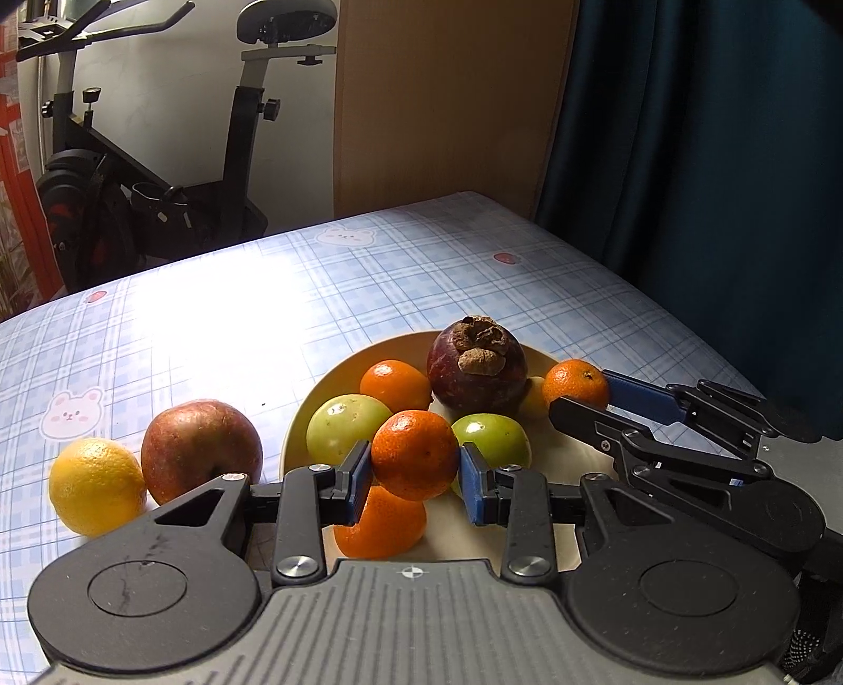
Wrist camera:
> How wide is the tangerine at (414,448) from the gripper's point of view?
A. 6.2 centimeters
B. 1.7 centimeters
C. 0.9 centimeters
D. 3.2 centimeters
D.
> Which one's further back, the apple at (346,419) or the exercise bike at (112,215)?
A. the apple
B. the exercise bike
B.
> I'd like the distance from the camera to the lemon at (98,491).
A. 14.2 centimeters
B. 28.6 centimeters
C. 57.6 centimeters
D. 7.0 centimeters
A.
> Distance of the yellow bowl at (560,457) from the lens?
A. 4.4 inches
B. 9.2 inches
B.
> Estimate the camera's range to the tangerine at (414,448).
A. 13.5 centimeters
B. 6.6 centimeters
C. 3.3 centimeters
A.
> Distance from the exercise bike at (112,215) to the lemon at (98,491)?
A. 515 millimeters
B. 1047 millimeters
B.
